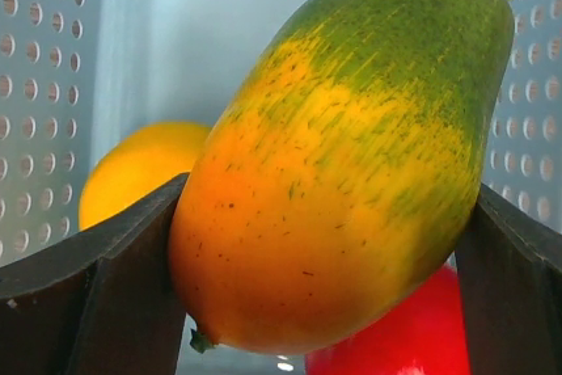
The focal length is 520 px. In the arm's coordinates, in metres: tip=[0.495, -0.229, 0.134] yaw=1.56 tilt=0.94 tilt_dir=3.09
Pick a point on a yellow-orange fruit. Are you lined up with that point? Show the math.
Yellow-orange fruit: at (132, 172)
Spot straight below the gripper: (321, 188)
Offset right in the image ≈ -0.069 m
Offset up in the image ≈ 0.002 m
Image right, in the arm's axes = (cos(yaw), sin(yaw)) = (cos(1.56), sin(1.56)) = (0.011, 1.000)
Image up, in the arm's axes = (-sin(yaw), cos(yaw)) = (-1.000, 0.011)
Move = offset right × image right + offset up × image up = -0.069 × (0.011, 1.000) + 0.002 × (-1.000, 0.011) = (-0.003, -0.069) m
Target = tip + move = (0.495, -0.229) + (-0.003, -0.069) = (0.492, -0.298) m
Distance to move = √((-0.003)² + (-0.069)²) = 0.069 m
Lined up (within 0.02 m)? 0.069 ≥ 0.02, so no
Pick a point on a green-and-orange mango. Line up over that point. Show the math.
Green-and-orange mango: at (349, 160)
Spot straight below the gripper: (321, 188)
Offset right in the image ≈ 0.002 m
Offset up in the image ≈ 0.008 m
Image right, in the arm's axes = (cos(yaw), sin(yaw)) = (cos(1.56), sin(1.56)) = (0.011, 1.000)
Image up, in the arm's axes = (-sin(yaw), cos(yaw)) = (-1.000, 0.011)
Move = offset right × image right + offset up × image up = 0.002 × (0.011, 1.000) + 0.008 × (-1.000, 0.011) = (-0.008, 0.002) m
Target = tip + move = (0.495, -0.229) + (-0.008, 0.002) = (0.487, -0.227) m
Distance to move = √((-0.008)² + 0.002²) = 0.008 m
Lined up to begin with (within 0.02 m)? 0.008 < 0.02, so yes
